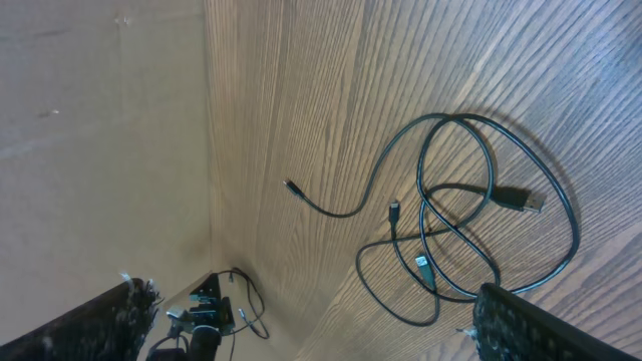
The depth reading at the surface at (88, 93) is 429 mm.
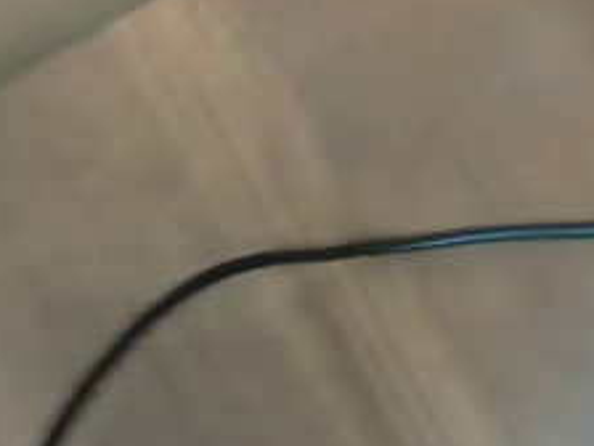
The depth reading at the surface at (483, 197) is 280 mm.
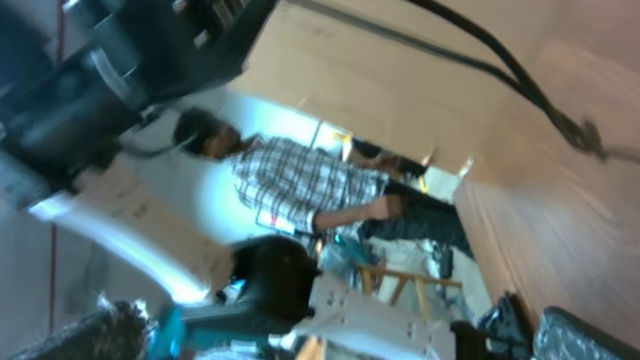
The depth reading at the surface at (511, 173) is 748 mm.
